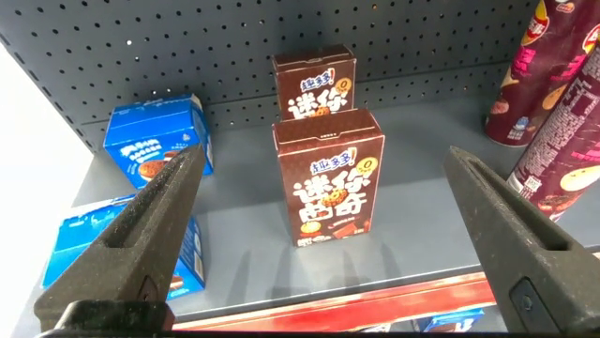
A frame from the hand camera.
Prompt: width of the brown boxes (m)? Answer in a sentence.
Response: In reality, the brown boxes is 0.096m wide.

